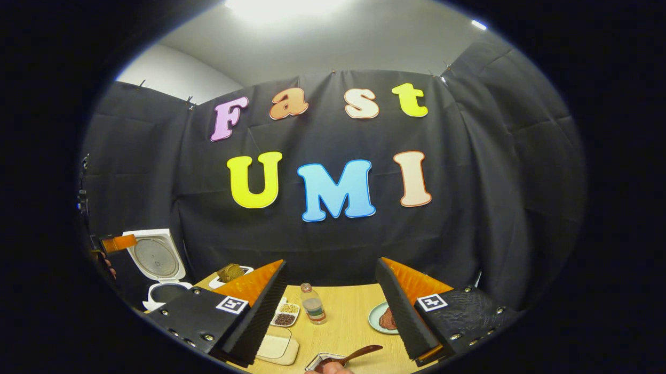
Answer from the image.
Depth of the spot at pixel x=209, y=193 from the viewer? 747 mm
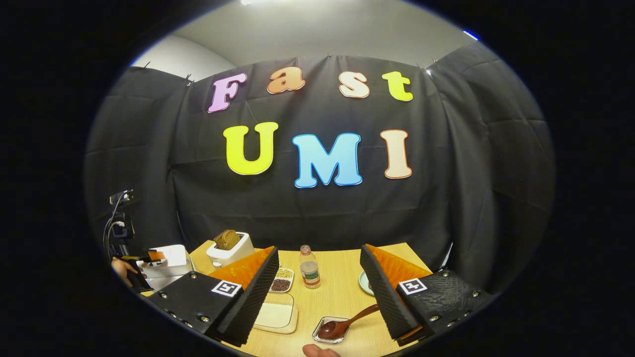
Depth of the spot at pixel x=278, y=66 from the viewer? 723 mm
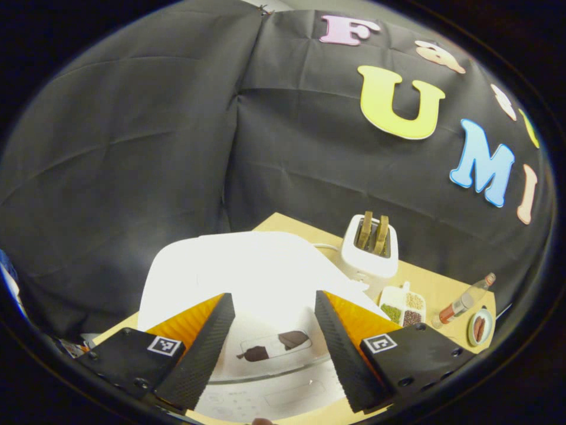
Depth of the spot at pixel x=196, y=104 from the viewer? 452 mm
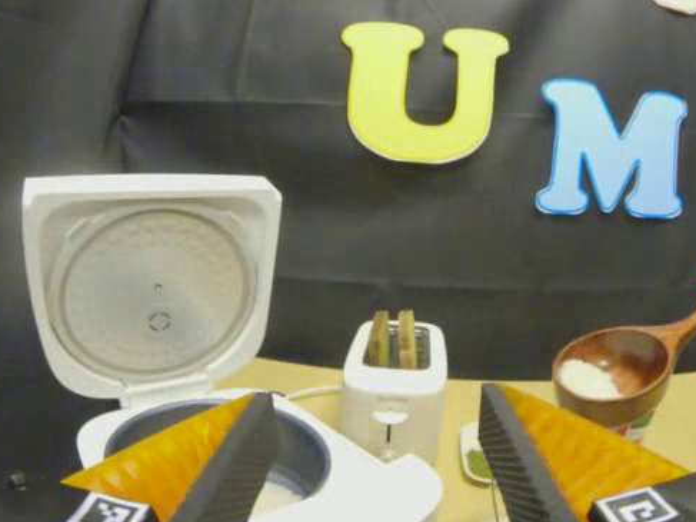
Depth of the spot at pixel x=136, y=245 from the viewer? 385 mm
